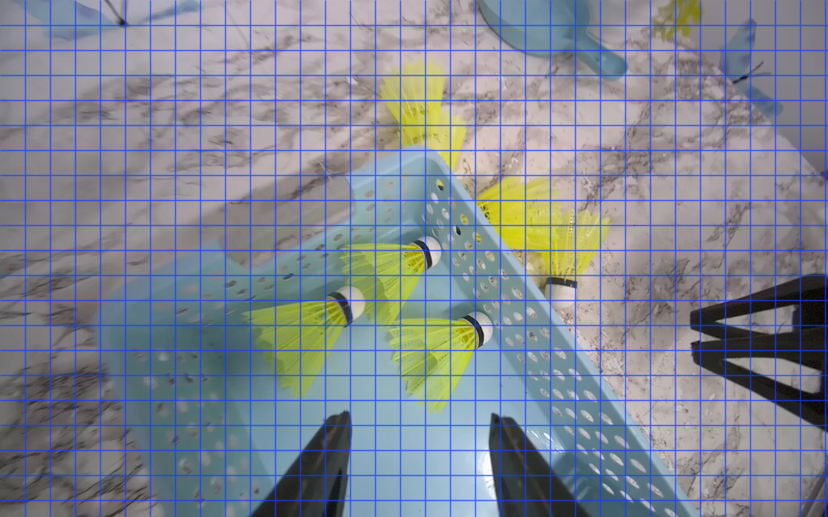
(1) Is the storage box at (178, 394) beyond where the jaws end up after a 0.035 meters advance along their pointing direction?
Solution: Yes
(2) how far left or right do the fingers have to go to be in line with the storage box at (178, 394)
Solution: Left: 0.133 meters
